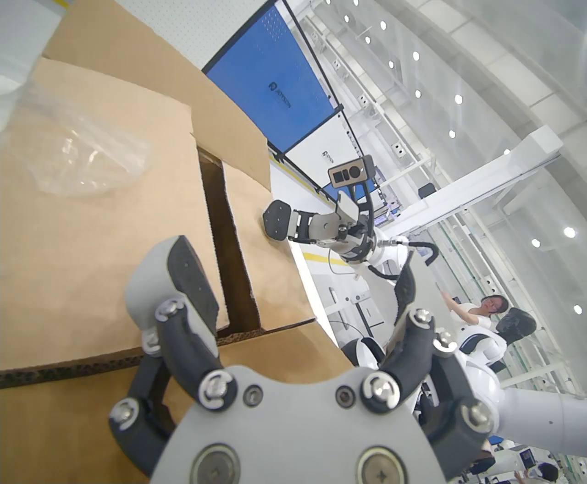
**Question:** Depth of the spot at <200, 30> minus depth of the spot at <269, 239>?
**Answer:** 52.3 inches

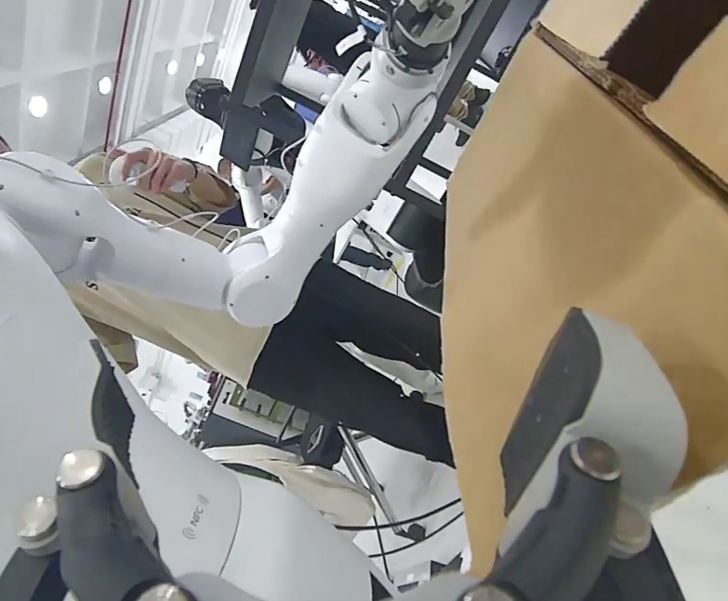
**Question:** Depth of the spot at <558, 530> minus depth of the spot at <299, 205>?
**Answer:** -19.9 inches

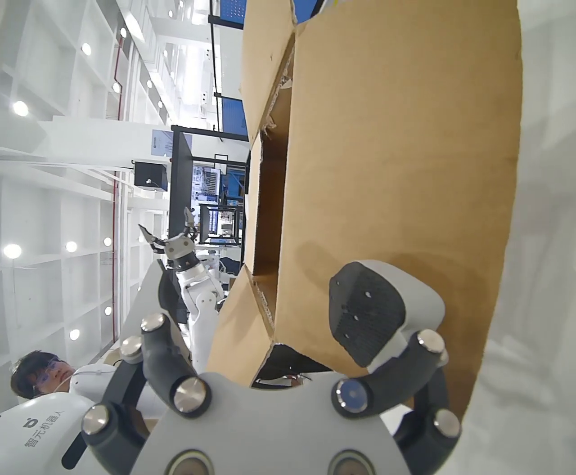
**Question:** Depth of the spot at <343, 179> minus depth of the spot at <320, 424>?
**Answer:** 3.7 inches

